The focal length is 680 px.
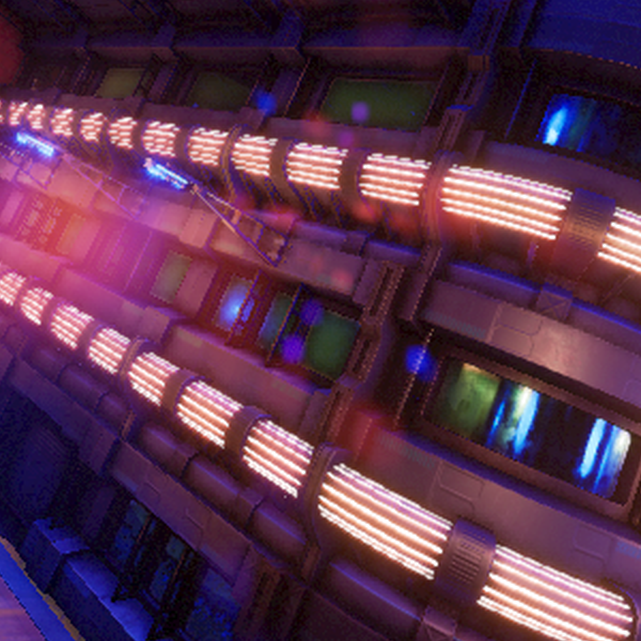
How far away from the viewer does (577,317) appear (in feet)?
32.1

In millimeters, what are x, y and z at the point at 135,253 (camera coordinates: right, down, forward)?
(-4478, -1739, 16604)

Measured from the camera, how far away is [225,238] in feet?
44.8

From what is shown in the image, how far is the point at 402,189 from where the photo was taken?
10.6 meters

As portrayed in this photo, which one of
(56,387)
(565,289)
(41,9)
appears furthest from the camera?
(41,9)

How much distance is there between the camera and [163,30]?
17.6 m

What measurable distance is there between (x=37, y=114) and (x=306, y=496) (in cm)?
1541

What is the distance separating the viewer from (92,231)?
57.8 feet

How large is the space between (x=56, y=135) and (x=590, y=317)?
15.9 metres

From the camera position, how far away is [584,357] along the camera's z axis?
376 inches

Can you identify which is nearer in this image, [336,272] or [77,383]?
[336,272]

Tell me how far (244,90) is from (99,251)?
555 cm

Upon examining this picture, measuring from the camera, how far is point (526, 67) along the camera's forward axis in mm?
10713

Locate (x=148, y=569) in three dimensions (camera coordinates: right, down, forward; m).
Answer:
(-3.05, 4.29, 13.10)

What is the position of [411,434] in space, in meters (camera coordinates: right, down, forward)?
(1.33, 1.58, 10.35)

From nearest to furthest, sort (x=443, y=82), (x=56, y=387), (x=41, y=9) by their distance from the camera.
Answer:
1. (x=443, y=82)
2. (x=56, y=387)
3. (x=41, y=9)

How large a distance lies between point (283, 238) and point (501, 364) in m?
4.53

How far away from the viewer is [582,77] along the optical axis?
10393mm

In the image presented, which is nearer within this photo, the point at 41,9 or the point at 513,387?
the point at 513,387

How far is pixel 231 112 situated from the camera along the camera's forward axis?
1482cm

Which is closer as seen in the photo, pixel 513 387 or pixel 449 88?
pixel 513 387

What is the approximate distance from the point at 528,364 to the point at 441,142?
12.1 feet

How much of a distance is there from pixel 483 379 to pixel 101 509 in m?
8.13
